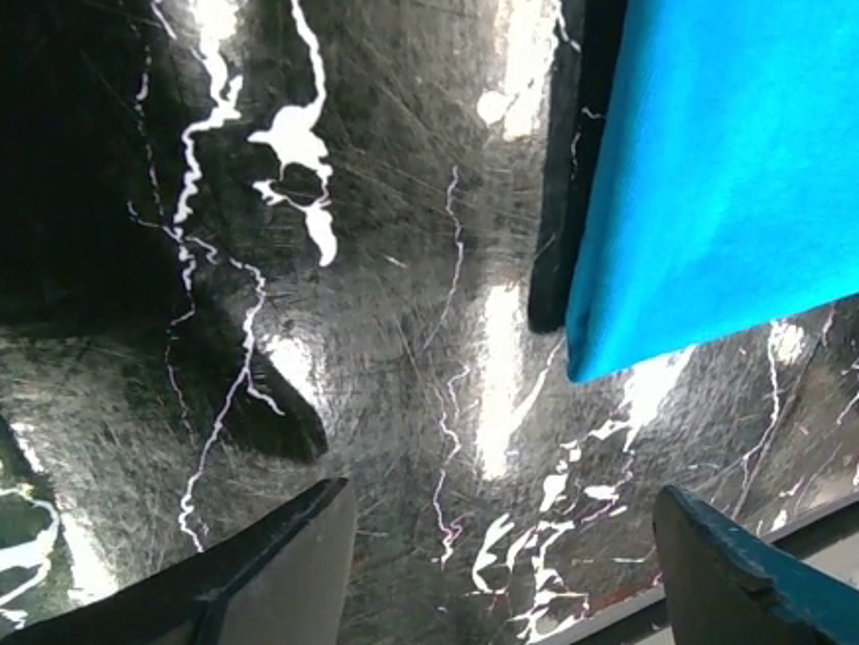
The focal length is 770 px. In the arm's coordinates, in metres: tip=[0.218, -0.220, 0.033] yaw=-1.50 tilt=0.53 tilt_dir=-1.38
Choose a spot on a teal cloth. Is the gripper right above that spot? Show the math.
Teal cloth: pixel (850, 105)
Spot straight below the gripper: (447, 421)
Error right in the picture ≈ 0.078 m
Error up in the picture ≈ 0.059 m
Picture right, in the arm's axes = (cos(yaw), sin(yaw)) = (cos(-1.50), sin(-1.50)) = (0.071, -0.997)
Picture up, in the arm's axes = (-sin(yaw), cos(yaw)) = (0.997, 0.071)
Move = error right · picture right + error up · picture up = 0.078 · (0.071, -0.997) + 0.059 · (0.997, 0.071) = (0.064, -0.074) m
Target = tip + move = (0.218, -0.220) + (0.064, -0.074) = (0.282, -0.294) m
Length of the move = √(0.064² + (-0.074)²) = 0.098 m
Lined up (within 0.02 m)? 0.098 ≥ 0.02, so no
